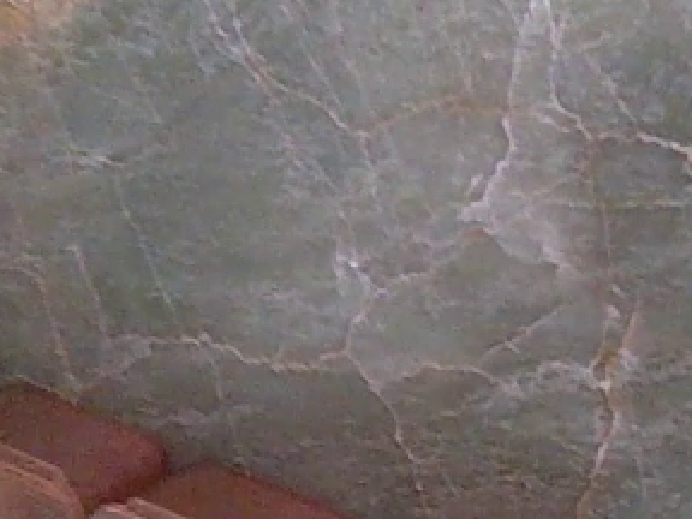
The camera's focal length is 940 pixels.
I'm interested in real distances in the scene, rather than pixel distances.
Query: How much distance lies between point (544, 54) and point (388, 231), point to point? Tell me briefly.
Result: That's roughly 2.7cm.
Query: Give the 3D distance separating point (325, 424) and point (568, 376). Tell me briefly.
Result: About 3.2cm apart.
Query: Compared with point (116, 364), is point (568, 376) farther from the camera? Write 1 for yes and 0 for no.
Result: 0
